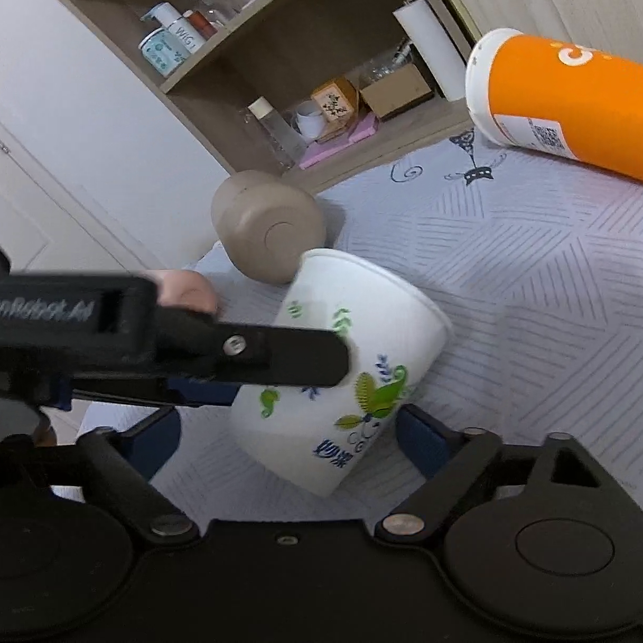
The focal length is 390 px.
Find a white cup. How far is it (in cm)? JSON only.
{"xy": [309, 436], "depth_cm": 13.3}
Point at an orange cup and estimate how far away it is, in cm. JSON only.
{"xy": [576, 102], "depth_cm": 13.3}
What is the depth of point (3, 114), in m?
1.085
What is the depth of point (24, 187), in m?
1.167
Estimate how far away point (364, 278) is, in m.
0.134
